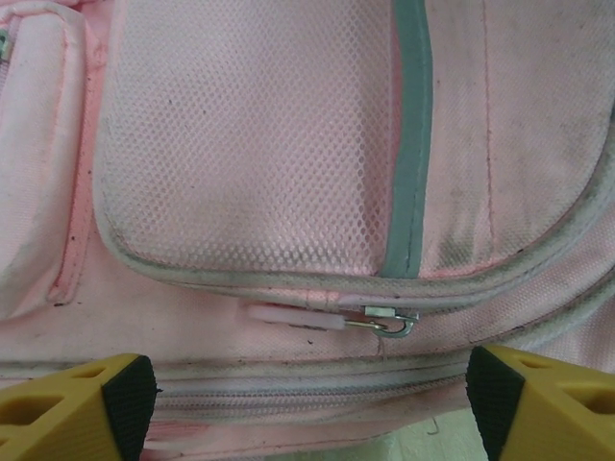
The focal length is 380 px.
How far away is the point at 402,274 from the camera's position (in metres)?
0.090

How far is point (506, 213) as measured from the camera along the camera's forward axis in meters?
0.089

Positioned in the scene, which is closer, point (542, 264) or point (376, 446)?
point (542, 264)

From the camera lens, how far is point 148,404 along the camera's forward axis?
0.301 feet

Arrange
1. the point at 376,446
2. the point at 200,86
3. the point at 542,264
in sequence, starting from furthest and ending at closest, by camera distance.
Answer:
1. the point at 376,446
2. the point at 200,86
3. the point at 542,264

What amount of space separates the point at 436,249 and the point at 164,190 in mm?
73

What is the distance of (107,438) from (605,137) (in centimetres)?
12.7

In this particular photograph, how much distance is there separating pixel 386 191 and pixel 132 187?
70mm

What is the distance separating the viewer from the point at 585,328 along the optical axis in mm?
109

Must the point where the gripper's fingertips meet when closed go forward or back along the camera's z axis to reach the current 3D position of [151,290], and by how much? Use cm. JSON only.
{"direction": "forward", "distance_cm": 2.2}

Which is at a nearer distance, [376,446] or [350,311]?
[350,311]

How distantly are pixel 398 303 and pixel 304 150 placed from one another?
4.6 cm

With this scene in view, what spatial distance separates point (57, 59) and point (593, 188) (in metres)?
0.161

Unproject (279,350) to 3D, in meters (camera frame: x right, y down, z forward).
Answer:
(-0.007, 0.035, 0.109)

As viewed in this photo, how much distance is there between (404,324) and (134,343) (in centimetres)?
8.3

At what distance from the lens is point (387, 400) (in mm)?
111

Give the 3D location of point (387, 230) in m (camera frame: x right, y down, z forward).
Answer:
(0.021, 0.000, 0.094)

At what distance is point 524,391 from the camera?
7.1 centimetres

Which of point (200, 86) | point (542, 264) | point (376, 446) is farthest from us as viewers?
point (376, 446)

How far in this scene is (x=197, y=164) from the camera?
0.335ft

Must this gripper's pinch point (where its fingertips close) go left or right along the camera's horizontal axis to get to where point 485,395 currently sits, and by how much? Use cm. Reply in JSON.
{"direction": "right", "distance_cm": 4.1}

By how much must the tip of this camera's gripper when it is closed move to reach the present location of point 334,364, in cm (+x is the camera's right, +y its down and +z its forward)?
(0.8, 0.5, 1.4)

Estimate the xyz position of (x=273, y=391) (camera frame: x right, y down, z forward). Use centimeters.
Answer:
(-0.9, 4.8, 11.0)

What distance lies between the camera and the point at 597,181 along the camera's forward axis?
0.085m

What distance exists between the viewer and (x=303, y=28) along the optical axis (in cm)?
10.8

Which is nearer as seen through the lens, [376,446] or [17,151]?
[17,151]

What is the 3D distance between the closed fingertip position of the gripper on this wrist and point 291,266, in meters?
0.025
